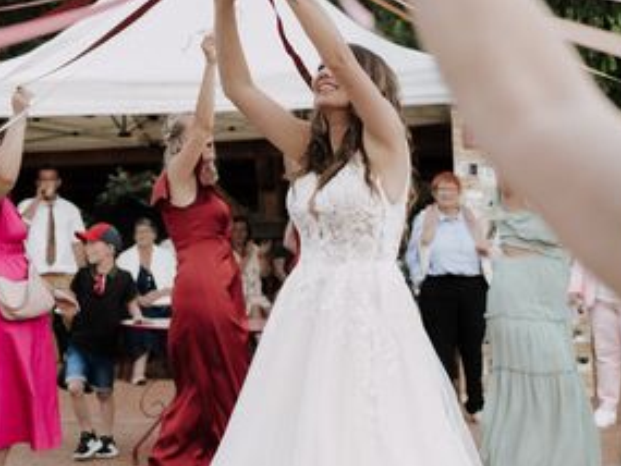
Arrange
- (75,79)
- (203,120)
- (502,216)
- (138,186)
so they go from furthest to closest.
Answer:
1. (138,186)
2. (75,79)
3. (502,216)
4. (203,120)

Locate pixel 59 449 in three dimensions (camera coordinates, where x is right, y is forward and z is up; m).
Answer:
(-1.74, 9.66, -1.51)

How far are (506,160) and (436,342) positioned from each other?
9078 millimetres

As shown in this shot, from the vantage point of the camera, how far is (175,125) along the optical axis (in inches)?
283

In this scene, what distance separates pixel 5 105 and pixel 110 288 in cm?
281

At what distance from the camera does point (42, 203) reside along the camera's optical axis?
12.6 m

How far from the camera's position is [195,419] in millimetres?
7432

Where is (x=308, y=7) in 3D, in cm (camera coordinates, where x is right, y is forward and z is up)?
(-1, 400, 66)

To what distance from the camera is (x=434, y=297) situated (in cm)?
1026

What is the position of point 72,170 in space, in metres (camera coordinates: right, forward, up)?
(-3.09, 18.06, 0.81)

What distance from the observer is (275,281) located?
14.1m

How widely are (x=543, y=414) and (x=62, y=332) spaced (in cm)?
746

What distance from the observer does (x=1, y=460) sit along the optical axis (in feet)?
24.3

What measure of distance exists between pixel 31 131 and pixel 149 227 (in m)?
3.42

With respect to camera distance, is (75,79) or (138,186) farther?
(138,186)

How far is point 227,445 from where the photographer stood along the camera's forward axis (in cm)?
423

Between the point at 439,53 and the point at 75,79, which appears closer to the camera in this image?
the point at 439,53

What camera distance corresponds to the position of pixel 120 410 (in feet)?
38.8

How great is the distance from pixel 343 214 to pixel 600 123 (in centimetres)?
320

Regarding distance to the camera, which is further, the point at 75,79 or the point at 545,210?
the point at 75,79

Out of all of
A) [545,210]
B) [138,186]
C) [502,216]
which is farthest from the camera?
[138,186]

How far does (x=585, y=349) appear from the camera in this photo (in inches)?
463

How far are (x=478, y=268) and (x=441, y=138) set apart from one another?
5419mm
